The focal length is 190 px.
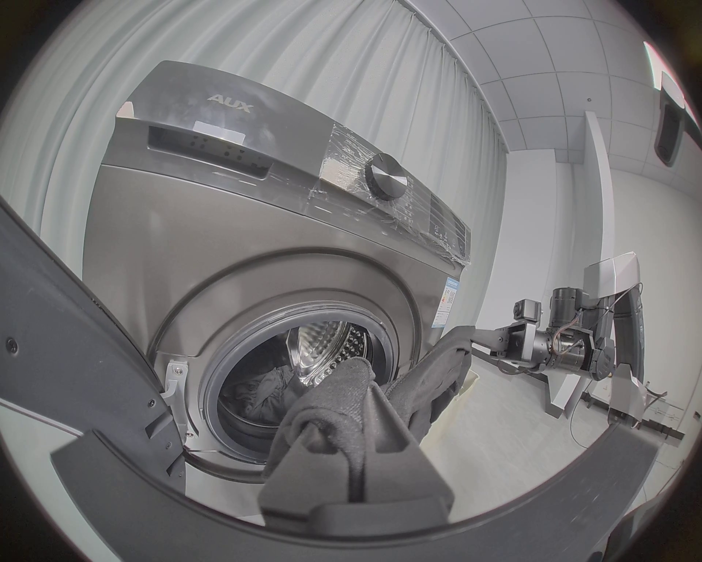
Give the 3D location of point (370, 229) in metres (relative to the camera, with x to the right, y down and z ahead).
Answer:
(0.025, -0.063, 0.230)

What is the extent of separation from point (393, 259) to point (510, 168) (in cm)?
315.3

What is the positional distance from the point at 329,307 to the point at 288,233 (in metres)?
0.10

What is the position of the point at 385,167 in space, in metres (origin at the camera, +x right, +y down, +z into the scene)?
(0.043, -0.137, 0.208)

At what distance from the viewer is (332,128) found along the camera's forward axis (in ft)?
0.58

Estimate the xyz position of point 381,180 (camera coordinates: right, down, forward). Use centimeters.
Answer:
(3.5, -11.5, 20.3)

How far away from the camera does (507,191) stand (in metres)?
1.96

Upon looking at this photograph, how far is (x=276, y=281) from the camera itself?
7.71 inches

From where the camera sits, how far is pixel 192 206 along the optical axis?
12.8 cm

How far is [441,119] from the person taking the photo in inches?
40.28

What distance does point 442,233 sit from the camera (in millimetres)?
309

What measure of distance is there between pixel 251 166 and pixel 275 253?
0.09 m

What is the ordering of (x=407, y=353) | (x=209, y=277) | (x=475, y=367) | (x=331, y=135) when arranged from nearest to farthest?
(x=209, y=277) → (x=331, y=135) → (x=407, y=353) → (x=475, y=367)

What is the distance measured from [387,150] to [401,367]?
0.97 meters

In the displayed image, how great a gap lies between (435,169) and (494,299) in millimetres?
1827

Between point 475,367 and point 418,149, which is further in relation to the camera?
point 475,367

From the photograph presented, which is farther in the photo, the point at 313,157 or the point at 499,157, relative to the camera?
the point at 499,157

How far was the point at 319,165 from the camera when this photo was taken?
0.17 metres

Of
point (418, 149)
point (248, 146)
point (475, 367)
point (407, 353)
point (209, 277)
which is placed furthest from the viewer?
point (475, 367)

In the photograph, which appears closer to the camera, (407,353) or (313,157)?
(313,157)

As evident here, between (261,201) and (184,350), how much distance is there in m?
0.17

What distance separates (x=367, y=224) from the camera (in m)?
0.23

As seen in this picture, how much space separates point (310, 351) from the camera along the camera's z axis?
57.7 centimetres
